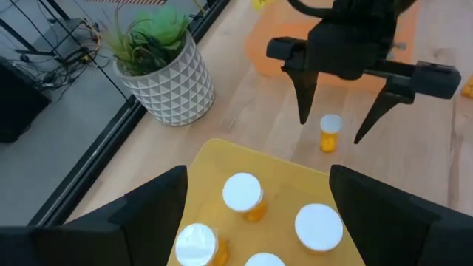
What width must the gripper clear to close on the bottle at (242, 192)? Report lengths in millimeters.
around 40 mm
